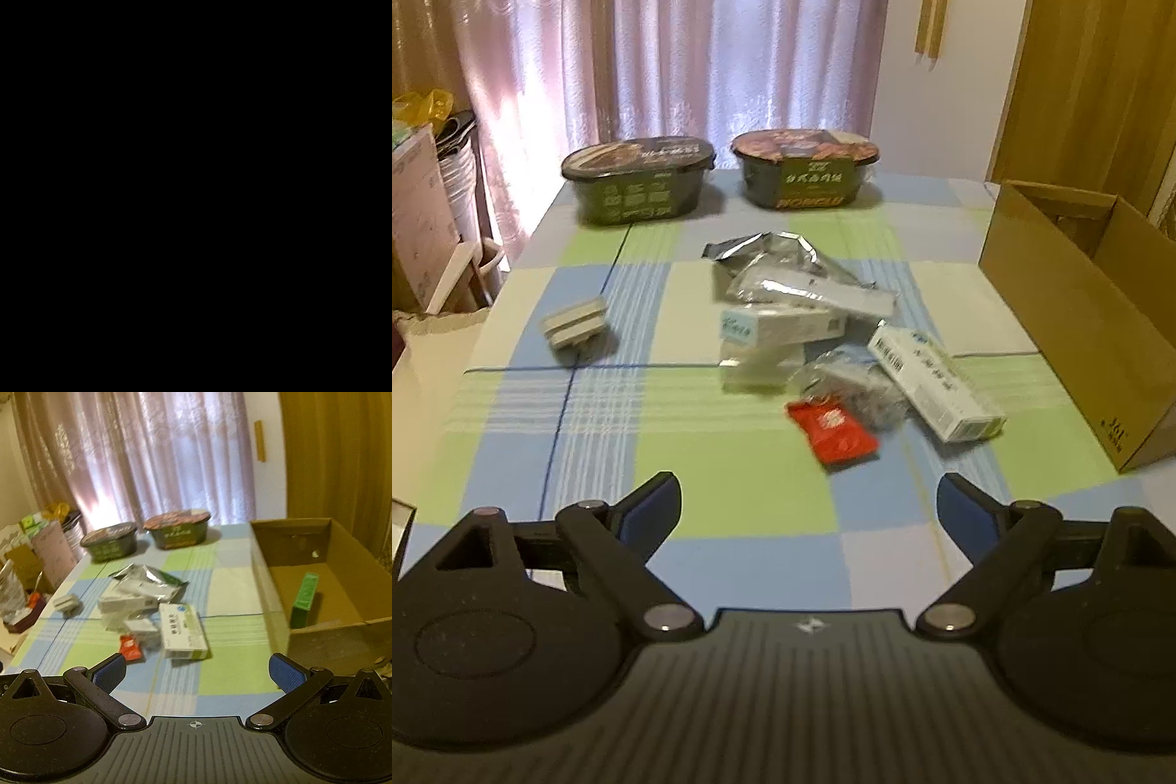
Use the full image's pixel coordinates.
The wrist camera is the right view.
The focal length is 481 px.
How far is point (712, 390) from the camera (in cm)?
40.7
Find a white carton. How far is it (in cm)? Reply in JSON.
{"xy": [934, 381], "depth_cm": 37.4}
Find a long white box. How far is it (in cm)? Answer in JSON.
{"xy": [782, 327], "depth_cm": 38.6}
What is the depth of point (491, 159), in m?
1.265
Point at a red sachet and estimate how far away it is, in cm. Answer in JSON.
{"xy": [831, 430], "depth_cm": 36.8}
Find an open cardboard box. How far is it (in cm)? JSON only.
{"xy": [1079, 314], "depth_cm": 41.2}
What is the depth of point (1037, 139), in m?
0.769
